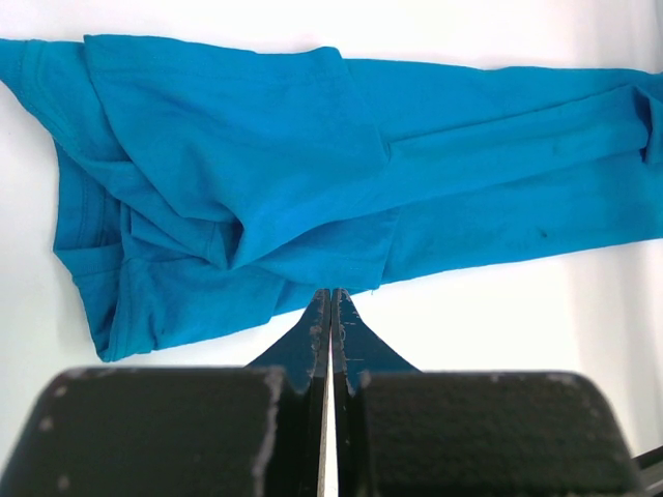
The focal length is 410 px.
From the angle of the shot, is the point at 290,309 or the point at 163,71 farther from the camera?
the point at 290,309

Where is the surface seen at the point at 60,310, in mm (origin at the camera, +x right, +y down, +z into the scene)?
(-142, 30, 208)

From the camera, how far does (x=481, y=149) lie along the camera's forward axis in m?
0.307

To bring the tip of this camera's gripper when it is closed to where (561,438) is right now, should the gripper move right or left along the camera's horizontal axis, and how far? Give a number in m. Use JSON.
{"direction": "right", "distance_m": 0.019}

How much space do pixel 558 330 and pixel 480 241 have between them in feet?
0.417

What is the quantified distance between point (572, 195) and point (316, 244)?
10.82 inches

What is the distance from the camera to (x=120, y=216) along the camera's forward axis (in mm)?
203

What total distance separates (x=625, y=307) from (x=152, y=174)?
0.448 metres

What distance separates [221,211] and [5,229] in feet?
0.356

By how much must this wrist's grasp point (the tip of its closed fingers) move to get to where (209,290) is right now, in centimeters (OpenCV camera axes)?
(-6.4, 0.3, 6.4)

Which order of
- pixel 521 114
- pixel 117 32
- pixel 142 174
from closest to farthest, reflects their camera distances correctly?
pixel 142 174
pixel 117 32
pixel 521 114

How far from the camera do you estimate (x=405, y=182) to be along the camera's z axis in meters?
0.267

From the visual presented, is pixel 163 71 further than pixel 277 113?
No

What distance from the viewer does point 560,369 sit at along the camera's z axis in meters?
0.364

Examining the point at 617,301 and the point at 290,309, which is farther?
the point at 617,301

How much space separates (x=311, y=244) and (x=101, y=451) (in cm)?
20.8

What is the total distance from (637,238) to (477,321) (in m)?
0.232

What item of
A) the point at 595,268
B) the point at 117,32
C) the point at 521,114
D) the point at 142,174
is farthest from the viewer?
the point at 595,268

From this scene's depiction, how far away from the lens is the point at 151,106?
209mm

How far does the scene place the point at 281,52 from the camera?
10.53 inches

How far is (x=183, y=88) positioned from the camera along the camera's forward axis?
21.6 centimetres

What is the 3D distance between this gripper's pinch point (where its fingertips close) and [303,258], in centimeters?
8.7

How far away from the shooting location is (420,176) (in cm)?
27.4

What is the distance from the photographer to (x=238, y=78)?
233mm

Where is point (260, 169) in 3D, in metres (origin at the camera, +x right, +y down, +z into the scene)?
(-0.040, -0.044, 0.215)

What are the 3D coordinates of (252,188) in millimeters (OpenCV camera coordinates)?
(-41, -32, 203)

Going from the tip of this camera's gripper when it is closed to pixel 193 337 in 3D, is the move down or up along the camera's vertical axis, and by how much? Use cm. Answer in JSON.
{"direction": "down", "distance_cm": 2.7}
